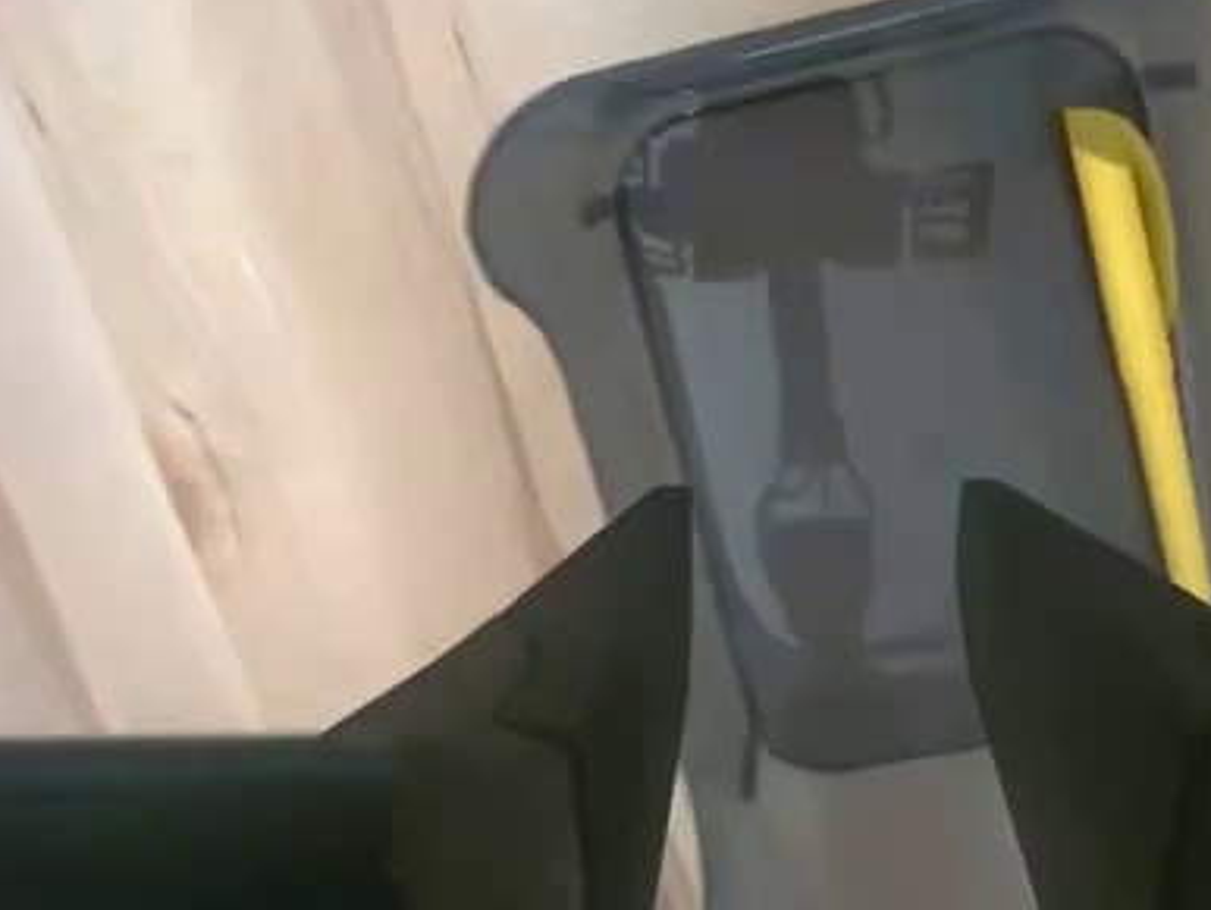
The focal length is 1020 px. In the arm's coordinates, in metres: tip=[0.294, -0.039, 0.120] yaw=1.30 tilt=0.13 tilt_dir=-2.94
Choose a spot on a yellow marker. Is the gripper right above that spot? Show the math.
Yellow marker: pixel (1124, 199)
Spot straight below the gripper: (813, 295)
Gap right in the picture ≈ 0.065 m
Gap up in the picture ≈ 0.024 m
Picture right, in the arm's axes = (cos(yaw), sin(yaw)) = (cos(1.30), sin(1.30)) = (0.267, 0.964)
Picture up, in the arm's axes = (-sin(yaw), cos(yaw)) = (-0.964, 0.267)
Move = gap right · picture right + gap up · picture up = 0.065 · (0.267, 0.964) + 0.024 · (-0.964, 0.267) = (-0.006, 0.069) m
New position = tip + move = (0.294, -0.039) + (-0.006, 0.069) = (0.288, 0.030) m
Length of the move = √((-0.006)² + 0.069²) = 0.069 m
Lined up (within 0.02 m)? 0.069 ≥ 0.02, so no
